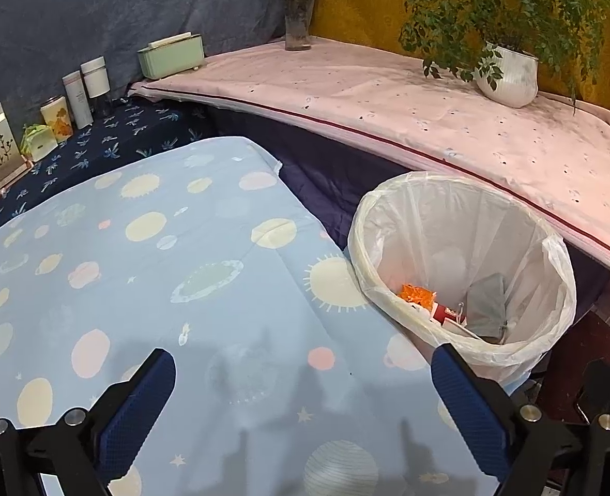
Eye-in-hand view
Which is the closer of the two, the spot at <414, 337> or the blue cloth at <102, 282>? spot at <414, 337>
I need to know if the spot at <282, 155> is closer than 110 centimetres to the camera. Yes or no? Yes
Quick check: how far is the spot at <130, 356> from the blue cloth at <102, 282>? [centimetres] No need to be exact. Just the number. 11
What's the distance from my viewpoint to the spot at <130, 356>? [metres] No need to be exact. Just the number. 0.22
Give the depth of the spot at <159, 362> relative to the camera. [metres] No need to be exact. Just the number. 0.09
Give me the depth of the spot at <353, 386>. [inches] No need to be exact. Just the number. 8
